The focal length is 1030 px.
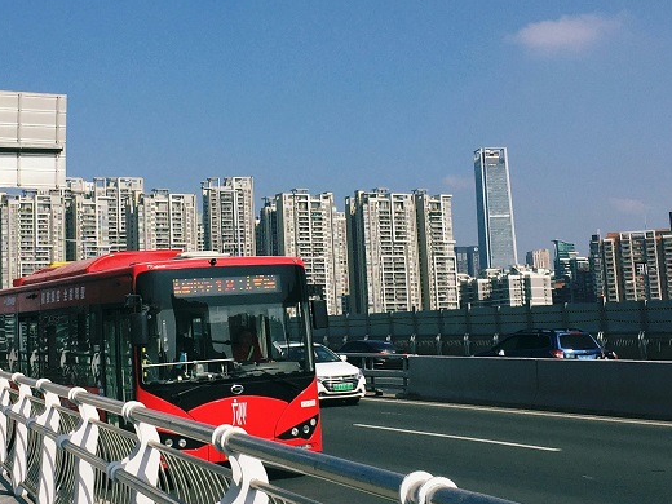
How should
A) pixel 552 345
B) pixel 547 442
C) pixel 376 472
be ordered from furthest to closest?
pixel 552 345 → pixel 547 442 → pixel 376 472

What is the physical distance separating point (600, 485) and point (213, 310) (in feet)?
14.4

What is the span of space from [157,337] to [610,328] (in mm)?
25361

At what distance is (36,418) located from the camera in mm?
8933

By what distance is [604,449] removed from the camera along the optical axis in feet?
42.0

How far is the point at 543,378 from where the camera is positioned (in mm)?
19363

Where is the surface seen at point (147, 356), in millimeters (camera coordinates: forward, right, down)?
(11151, -2061, 1144)

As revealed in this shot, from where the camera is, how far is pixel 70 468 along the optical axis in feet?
25.5

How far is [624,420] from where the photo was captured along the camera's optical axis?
54.2ft

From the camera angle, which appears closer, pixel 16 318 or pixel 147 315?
pixel 147 315

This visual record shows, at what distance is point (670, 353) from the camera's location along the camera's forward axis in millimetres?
30004

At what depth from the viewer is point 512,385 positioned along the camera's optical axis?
2013cm

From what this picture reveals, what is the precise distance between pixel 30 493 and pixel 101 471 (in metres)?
2.88

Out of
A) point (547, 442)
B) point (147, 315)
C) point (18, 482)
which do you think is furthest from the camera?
point (547, 442)

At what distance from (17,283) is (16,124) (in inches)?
280

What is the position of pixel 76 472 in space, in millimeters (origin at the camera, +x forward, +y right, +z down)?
(6950, -1784, 1523)

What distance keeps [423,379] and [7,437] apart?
1327 cm

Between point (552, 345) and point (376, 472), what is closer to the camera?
point (376, 472)

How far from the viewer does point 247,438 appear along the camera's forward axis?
4259mm

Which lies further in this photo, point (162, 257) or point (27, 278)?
point (27, 278)

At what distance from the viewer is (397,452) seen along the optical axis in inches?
491

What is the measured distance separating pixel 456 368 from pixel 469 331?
60.1ft

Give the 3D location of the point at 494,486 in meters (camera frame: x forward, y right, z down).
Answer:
(9.84, 1.46, 2.19)
